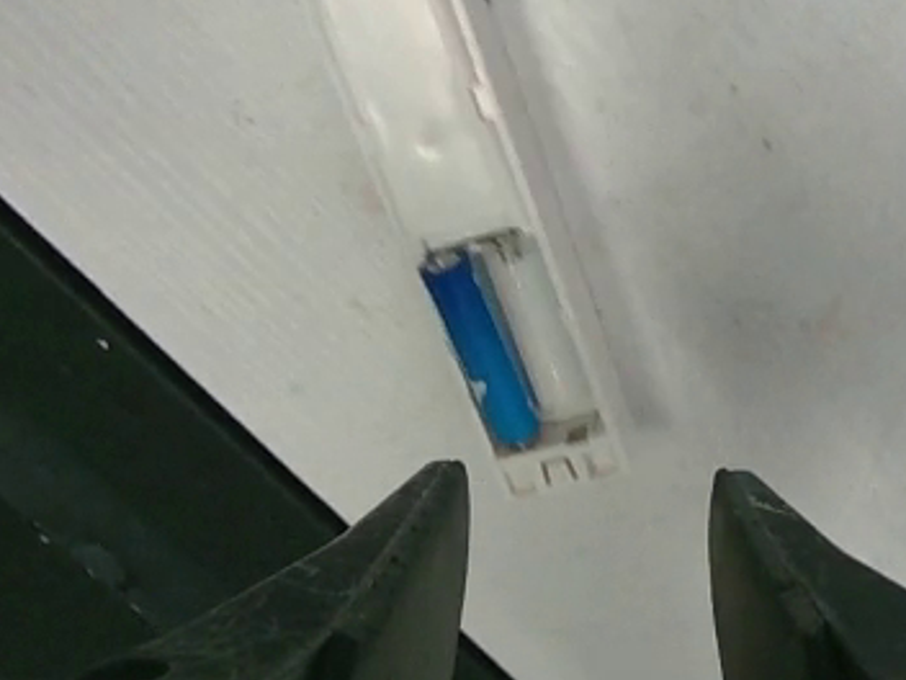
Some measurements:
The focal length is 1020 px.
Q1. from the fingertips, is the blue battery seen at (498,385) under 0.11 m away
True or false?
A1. True

